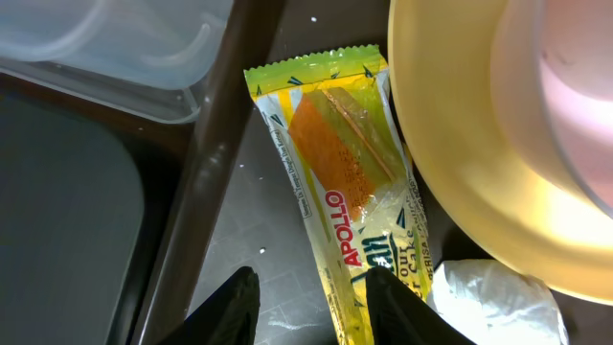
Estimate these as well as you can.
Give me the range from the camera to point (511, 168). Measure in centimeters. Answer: 12.1cm
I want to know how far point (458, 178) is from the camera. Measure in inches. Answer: 4.7in
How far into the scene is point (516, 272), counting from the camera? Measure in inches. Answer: 4.4in
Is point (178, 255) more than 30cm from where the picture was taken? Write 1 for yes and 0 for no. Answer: 0
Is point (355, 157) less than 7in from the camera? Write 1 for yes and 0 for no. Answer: 1
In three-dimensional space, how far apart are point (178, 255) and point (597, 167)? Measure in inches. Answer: 6.8in
